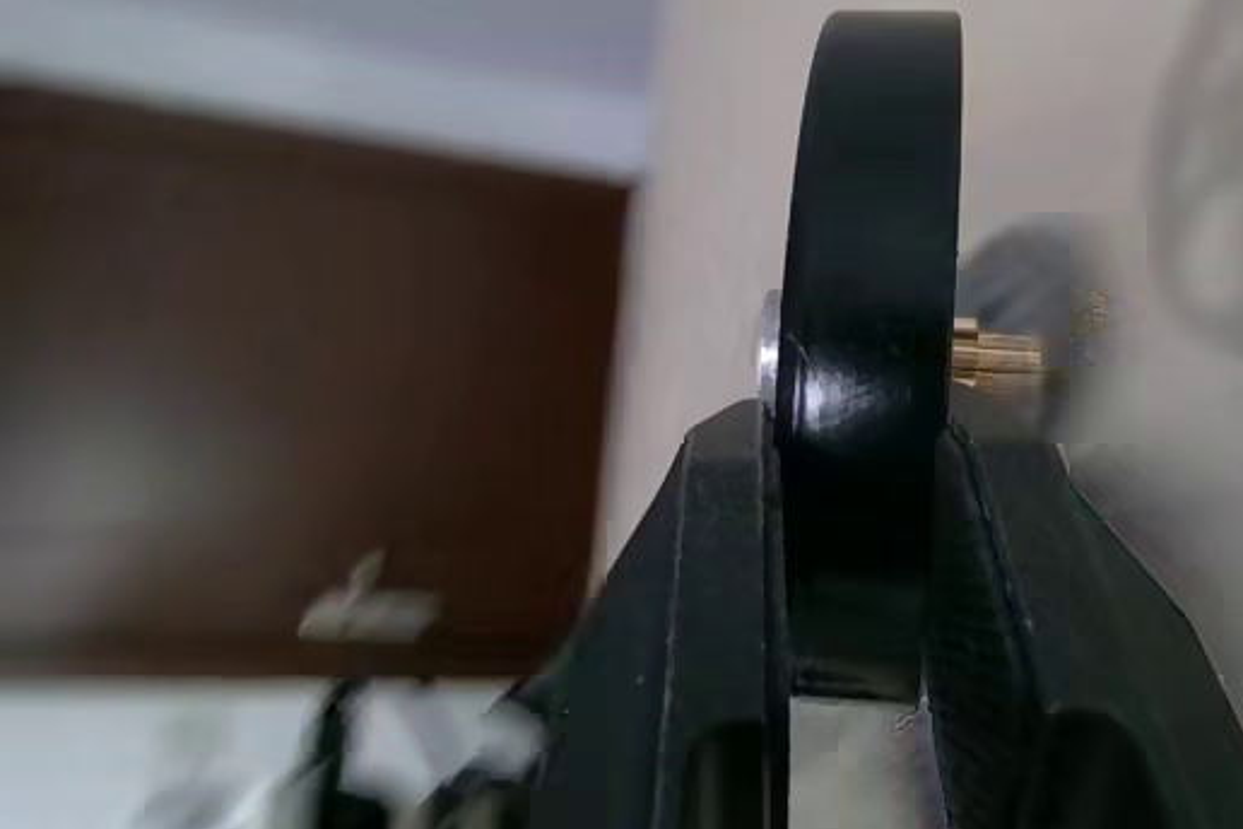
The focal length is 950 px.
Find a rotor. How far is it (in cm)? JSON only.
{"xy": [873, 331], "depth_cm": 8.5}
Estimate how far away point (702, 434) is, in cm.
8.7
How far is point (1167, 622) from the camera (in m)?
0.065
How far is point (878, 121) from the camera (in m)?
0.093
